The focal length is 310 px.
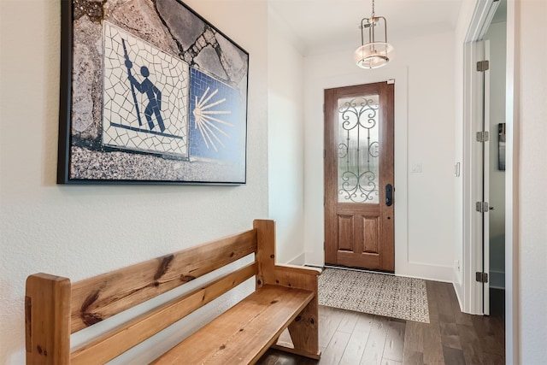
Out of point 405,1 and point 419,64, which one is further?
point 419,64

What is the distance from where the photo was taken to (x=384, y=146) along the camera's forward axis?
3.56 metres

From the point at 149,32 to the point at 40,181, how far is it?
2.37 ft

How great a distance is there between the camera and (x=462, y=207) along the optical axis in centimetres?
260

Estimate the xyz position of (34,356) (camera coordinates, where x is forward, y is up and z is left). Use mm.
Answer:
(854, -481, 659)

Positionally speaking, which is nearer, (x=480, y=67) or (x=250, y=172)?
(x=250, y=172)

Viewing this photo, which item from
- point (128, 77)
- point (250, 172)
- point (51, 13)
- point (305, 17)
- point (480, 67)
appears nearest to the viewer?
point (51, 13)

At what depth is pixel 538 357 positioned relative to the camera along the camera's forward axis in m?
1.14

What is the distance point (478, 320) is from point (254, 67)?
8.36 ft

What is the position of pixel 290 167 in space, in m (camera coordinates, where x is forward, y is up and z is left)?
(3.57, 0.18, -0.19)

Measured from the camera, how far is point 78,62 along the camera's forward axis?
39.6 inches

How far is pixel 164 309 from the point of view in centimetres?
129

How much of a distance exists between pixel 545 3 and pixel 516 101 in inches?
14.4

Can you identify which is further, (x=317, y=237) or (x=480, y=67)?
(x=317, y=237)

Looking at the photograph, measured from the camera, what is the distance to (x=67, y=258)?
1015 mm

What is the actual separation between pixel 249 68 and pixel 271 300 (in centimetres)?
146

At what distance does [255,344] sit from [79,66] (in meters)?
1.24

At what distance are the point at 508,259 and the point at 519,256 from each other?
99 mm

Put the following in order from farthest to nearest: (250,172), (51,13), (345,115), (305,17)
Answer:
(345,115) → (305,17) → (250,172) → (51,13)

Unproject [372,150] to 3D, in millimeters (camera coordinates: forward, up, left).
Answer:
(3633, 381, -1158)

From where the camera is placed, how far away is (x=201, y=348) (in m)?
1.30

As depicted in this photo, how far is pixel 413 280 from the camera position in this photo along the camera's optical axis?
3.36 metres

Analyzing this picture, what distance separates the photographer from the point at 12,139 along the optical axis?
2.87 feet
